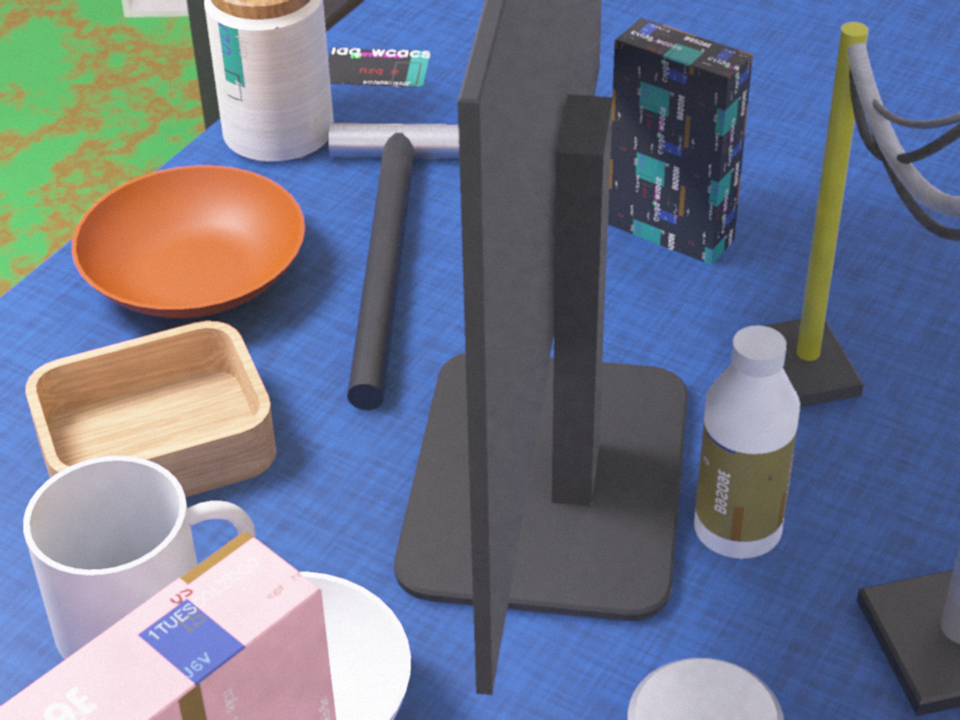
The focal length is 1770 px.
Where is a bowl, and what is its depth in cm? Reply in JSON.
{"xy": [188, 240], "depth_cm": 133.1}
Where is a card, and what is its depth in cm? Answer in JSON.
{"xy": [377, 67], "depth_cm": 150.7}
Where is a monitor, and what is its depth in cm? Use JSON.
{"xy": [511, 323], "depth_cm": 79.3}
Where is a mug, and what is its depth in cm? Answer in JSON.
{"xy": [108, 534], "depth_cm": 107.4}
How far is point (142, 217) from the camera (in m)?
1.332
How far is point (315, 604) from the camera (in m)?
0.706
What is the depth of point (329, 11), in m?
2.597
